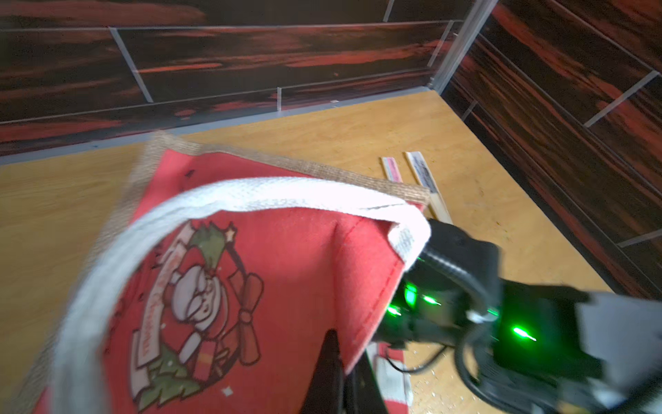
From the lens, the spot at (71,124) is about 0.35 m away.
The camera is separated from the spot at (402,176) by 0.49 m.
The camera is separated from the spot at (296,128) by 0.49 m.
